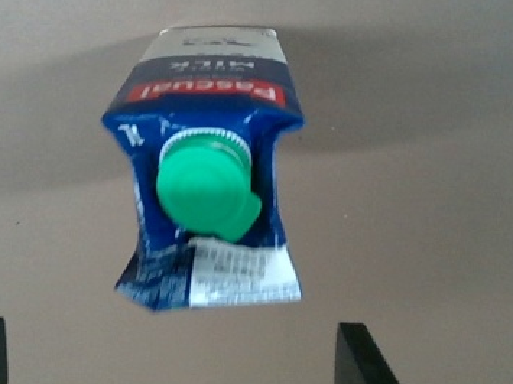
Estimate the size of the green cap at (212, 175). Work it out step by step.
Real size ~ 3.5 cm
Endpoints: (198, 233), (223, 131)
Size in the image = sqrt((223 - 198)**2 + (233 - 131)**2) = 105 px
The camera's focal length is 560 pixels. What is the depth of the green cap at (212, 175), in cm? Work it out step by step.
Depth = focal length * real size / size in the image = 560 * 3.5 / 105 = 18.7 cm
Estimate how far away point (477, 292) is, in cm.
42.3
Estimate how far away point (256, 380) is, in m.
0.46
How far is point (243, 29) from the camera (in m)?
0.34
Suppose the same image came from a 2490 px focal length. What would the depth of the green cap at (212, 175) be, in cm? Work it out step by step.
Depth = focal length * real size / size in the image = 2490 * 3.5 / 105 = 83.0 cm
